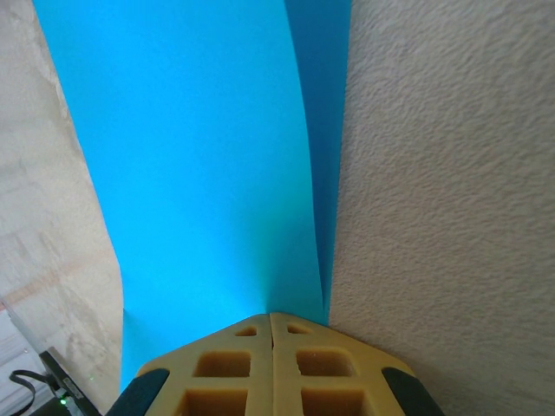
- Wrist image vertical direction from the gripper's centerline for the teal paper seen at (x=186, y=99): up
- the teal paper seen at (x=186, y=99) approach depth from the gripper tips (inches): 0.4
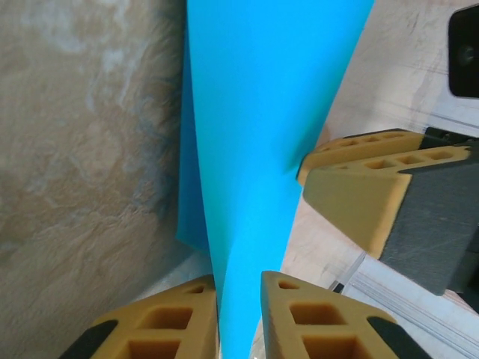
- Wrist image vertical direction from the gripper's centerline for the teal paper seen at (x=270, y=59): up
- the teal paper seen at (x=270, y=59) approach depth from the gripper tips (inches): 1.0
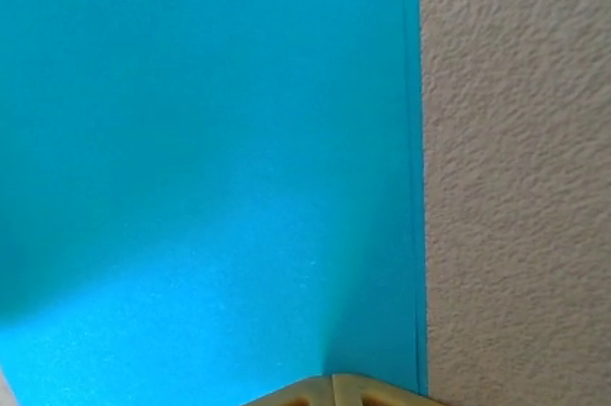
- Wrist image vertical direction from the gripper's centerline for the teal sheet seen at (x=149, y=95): up
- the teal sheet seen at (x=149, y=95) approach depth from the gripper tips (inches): 0.5
